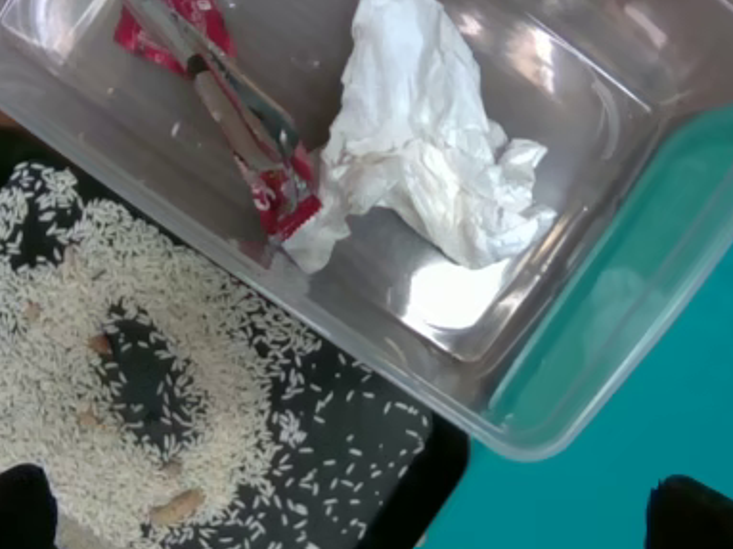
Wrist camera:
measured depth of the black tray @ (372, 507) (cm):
32.1
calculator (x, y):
not in the image
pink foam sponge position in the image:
not in view
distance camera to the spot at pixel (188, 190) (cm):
29.8
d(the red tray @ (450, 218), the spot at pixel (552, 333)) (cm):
red tray not found
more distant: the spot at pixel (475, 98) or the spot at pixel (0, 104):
spot at pixel (475, 98)
